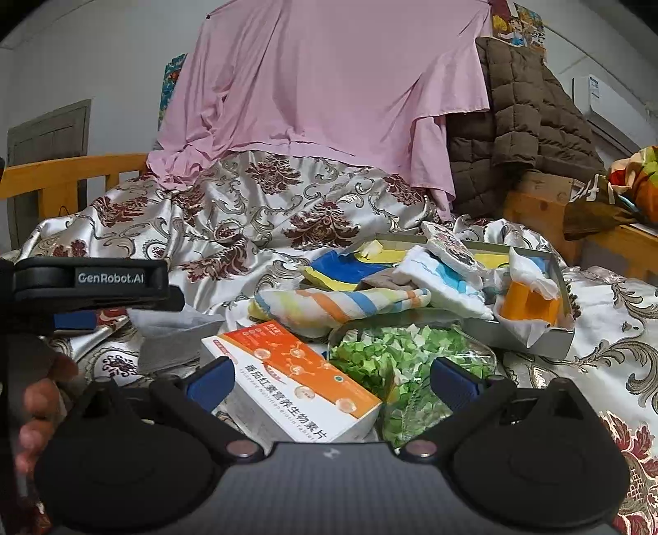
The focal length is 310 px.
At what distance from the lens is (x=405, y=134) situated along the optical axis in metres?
1.013

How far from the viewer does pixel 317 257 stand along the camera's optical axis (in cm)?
58.8

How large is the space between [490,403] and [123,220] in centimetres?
60.8

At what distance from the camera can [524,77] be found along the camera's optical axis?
0.606 m

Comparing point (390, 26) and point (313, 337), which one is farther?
point (390, 26)

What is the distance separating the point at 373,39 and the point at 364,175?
2.438ft

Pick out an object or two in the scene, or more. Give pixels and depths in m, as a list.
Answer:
- grey tray (552, 345): 0.258 m
- pink sheet (321, 91): 1.004 m
- striped cloth (337, 305): 0.261 m
- blue-yellow cloth (341, 268): 0.503 m
- wooden ledge (547, 206): 0.579 m
- white-blue cloth (440, 280): 0.302 m

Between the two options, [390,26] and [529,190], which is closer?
[529,190]

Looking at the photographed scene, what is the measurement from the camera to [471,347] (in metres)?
0.231

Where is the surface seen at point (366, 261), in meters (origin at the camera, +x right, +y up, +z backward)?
(0.061, 0.045, -0.556)

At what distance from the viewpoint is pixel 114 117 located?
1052 mm

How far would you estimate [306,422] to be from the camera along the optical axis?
0.586ft

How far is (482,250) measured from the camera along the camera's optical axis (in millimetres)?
507

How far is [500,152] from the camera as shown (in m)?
0.675

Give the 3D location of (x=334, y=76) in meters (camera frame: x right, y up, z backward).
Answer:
(0.007, 0.821, -0.997)

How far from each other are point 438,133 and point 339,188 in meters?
0.378

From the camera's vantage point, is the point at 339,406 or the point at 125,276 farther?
the point at 339,406

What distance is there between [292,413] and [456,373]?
116 mm
